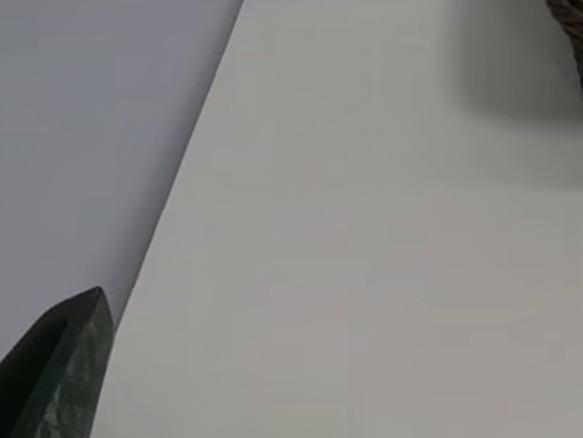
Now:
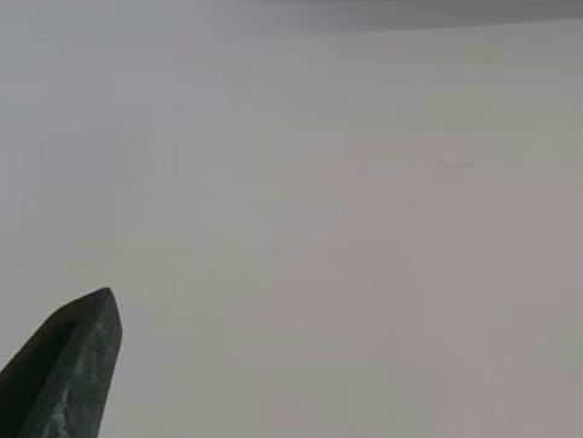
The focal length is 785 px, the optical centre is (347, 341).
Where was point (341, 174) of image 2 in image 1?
[531, 383]
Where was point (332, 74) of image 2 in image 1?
[535, 247]
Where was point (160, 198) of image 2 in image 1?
[385, 384]
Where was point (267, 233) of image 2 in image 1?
out of view
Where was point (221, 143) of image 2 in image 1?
[435, 325]
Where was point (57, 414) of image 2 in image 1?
on the gripper
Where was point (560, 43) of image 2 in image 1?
out of view
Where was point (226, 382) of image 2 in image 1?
out of view
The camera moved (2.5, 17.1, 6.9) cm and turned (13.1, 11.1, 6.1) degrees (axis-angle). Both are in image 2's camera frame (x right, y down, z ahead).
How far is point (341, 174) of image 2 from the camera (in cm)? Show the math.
Match in image 1: (531, 383)
Lens distortion: small
Corrected for the turn = (531, 383) rotated by (-13.1, -11.1, -6.1) degrees = (392, 553)
Disparity in y = 553 - 174 = 379 px
Pixels from centre = 553 - 341 = 212 px
Depth = (focal length × move down - pixels from centre × move ahead) / disparity = (785 × 17.1 - 212 × 6.9) / 379 = (13423.5 - 1462.8) / 379 = 11960.7 / 379 = 31.6 cm
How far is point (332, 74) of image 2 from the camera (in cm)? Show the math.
Match in image 1: (535, 247)
Lens distortion: small
Corrected for the turn = (535, 247) rotated by (-13.1, -11.1, -6.1) degrees = (378, 417)
Disparity in y = 417 - 74 = 343 px
Pixels from centre = 417 - 341 = 76 px
Depth = (focal length × move down - pixels from centre × move ahead) / disparity = (785 × 17.1 - 76 × 6.9) / 343 = (13423.5 - 524.4) / 343 = 12899.1 / 343 = 37.6 cm
